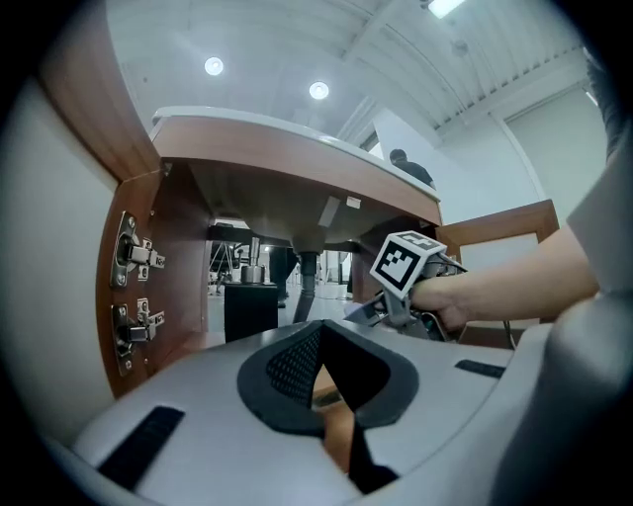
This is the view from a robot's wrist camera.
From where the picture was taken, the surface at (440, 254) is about 0.17 m away.
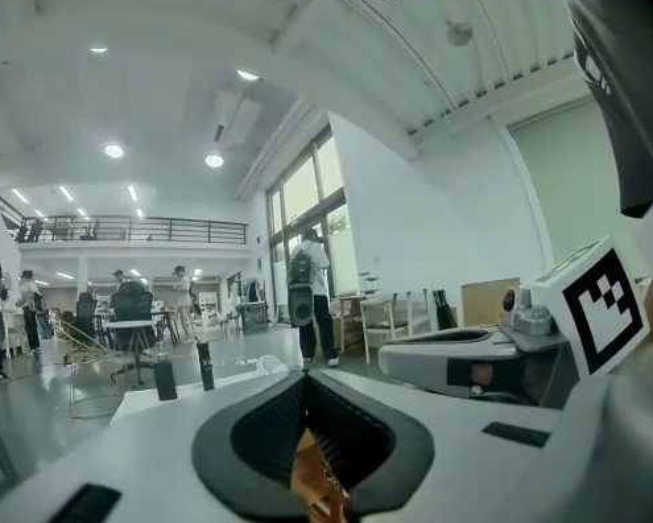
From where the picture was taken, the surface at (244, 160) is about 5.49 m away.
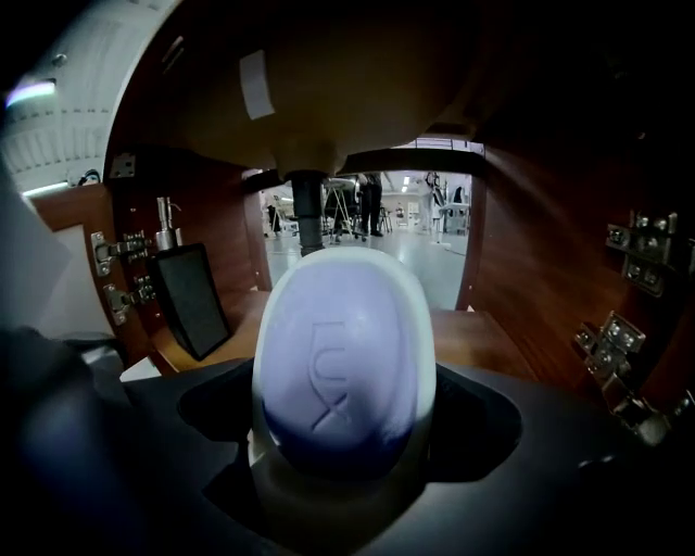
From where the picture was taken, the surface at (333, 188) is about 1.57 m away.
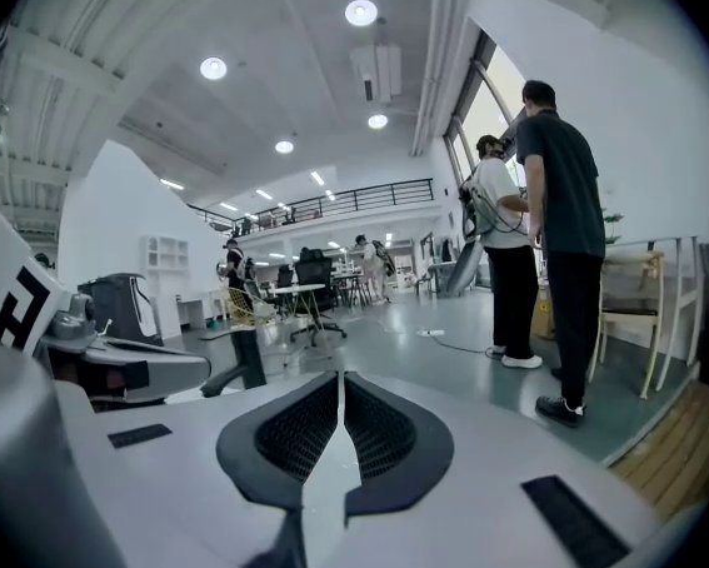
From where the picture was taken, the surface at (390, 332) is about 2.20 m away.
